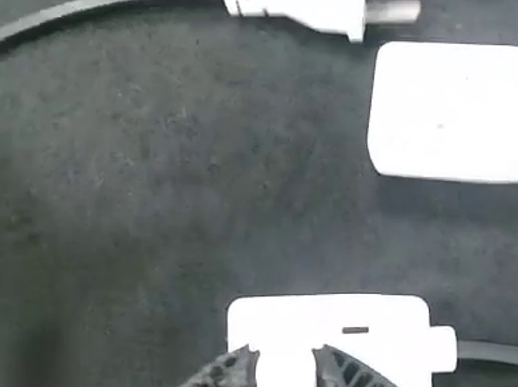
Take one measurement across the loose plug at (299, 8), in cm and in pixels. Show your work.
Actual size ≈ 5.4 cm
Opposite edges: (227, 8), (418, 8)
Apparent size = 418 − 227 = 191 px
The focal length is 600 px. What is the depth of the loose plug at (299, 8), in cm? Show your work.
Distance from the camera = focal length × actual size ÷ apparent size = 600 × 5.4 ÷ 191 = 17.0 cm
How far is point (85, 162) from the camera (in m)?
0.180
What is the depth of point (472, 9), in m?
0.171
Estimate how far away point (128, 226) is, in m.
0.176
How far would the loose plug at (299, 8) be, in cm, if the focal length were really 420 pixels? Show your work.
Distance from the camera = focal length × actual size ÷ apparent size = 420 × 5.4 ÷ 191 = 11.9 cm
